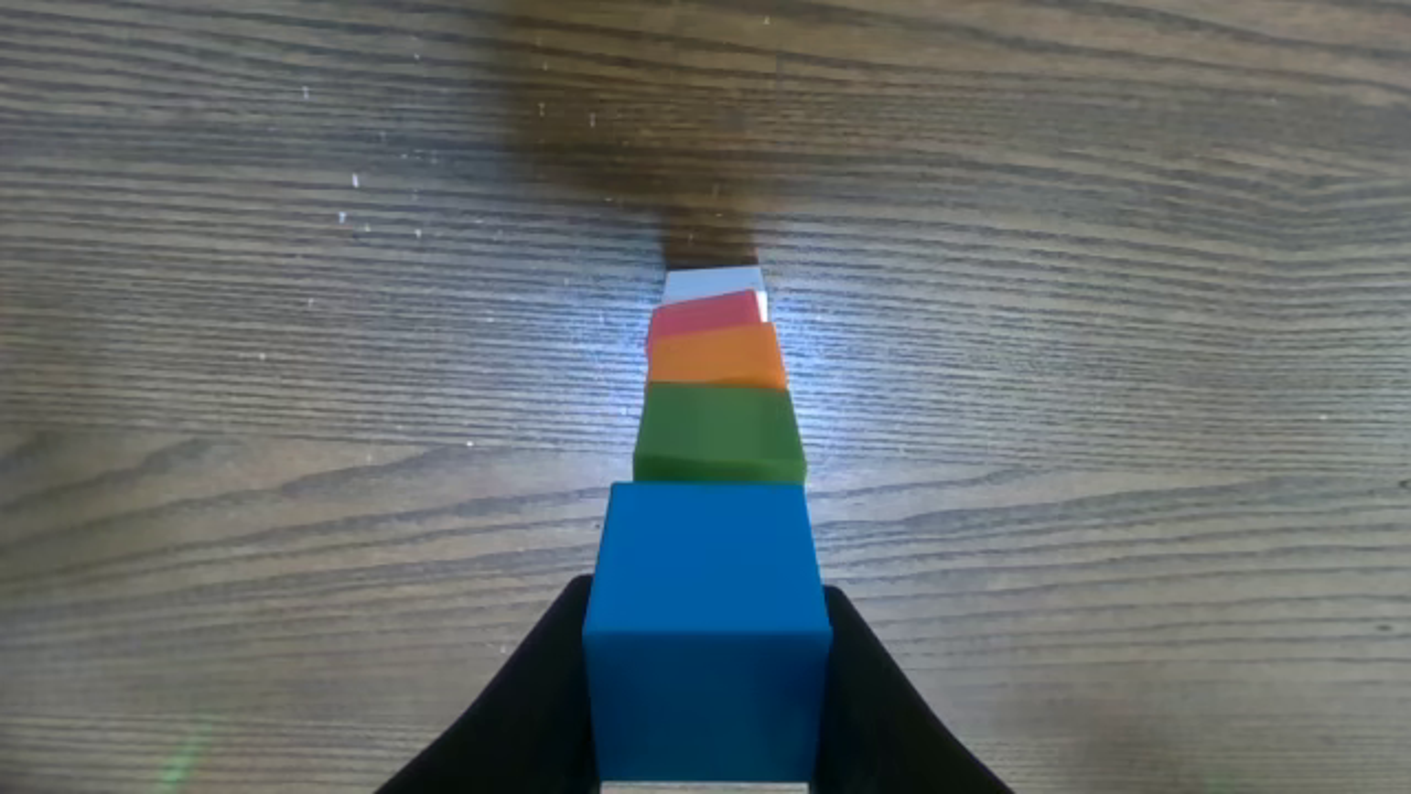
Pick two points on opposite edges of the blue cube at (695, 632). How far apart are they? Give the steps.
Physical span ≈ 2.6 cm
Opposite edges: (585, 632), (830, 632)
Span in the image = 830 − 585 = 245 px
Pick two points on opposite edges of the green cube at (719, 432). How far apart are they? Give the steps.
Physical span ≈ 2.5 cm
Opposite edges: (641, 431), (799, 435)
Span in the image = √((799 − 641)² + (435 − 431)²) = 158 px
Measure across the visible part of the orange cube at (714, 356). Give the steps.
Physical span ≈ 2.5 cm
Opposite edges: (649, 356), (781, 356)
Span in the image = 781 − 649 = 132 px
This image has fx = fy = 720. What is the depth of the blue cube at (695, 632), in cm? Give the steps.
Distance from the camera = focal length × physical span / span in the image = 720 × 2.6 / 245 = 7.6 cm
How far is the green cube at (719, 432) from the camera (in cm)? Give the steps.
Distance from the camera = focal length × physical span / span in the image = 720 × 2.5 / 158 = 11.4 cm
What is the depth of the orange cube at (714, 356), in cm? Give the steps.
Distance from the camera = focal length × physical span / span in the image = 720 × 2.5 / 132 = 13.6 cm
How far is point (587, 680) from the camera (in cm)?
7.7
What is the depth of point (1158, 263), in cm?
19.9
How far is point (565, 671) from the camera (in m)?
0.073
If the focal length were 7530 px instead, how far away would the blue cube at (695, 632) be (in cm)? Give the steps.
Distance from the camera = focal length × physical span / span in the image = 7530 × 2.6 / 245 = 79.9 cm
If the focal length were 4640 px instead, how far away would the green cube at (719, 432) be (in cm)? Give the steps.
Distance from the camera = focal length × physical span / span in the image = 4640 × 2.5 / 158 = 73.4 cm
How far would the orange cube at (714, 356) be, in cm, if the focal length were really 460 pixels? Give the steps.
Distance from the camera = focal length × physical span / span in the image = 460 × 2.5 / 132 = 8.7 cm
